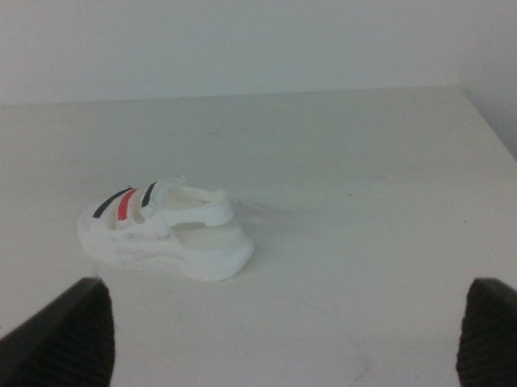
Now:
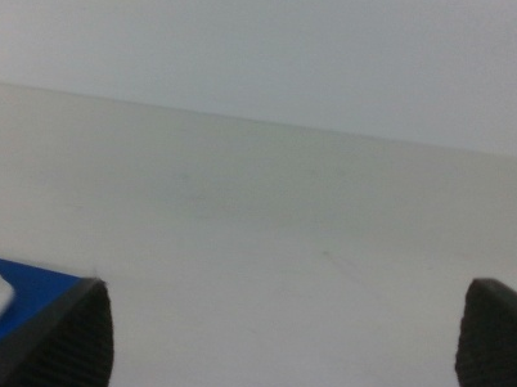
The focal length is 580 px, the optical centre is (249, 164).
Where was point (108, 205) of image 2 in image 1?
out of view
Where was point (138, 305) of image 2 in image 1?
[19, 294]
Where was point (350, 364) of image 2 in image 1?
[263, 299]
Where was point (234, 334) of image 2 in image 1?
[132, 299]
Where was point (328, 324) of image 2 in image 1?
[235, 267]
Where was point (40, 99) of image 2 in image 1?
out of view
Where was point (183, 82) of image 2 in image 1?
[56, 78]
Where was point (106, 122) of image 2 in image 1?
out of view
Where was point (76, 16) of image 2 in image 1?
out of view
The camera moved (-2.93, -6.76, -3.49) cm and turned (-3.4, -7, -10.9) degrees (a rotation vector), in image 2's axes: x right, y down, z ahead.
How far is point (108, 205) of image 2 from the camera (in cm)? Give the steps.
Same point in image 1: out of view, so can't triangulate
Depth: about 53.6 cm
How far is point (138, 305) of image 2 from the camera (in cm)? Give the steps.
Same point in image 1: (19, 294)
Lens distortion: small
Without the rotation = (19, 294) rotated by (3.4, 7, 10.9) degrees = (83, 217)
Shift in y = 217 - 305 = -88 px
Pixels from centre = 217 - 164 = 53 px
Depth = (focal length * move down - pixels from centre * move ahead) / shift = (580 * (-6.76) - 53 * (-3.49)) / (-88) = (-3920.8 - (-184.97)) / (-88) = -3735.83 / (-88) = 42.5 cm
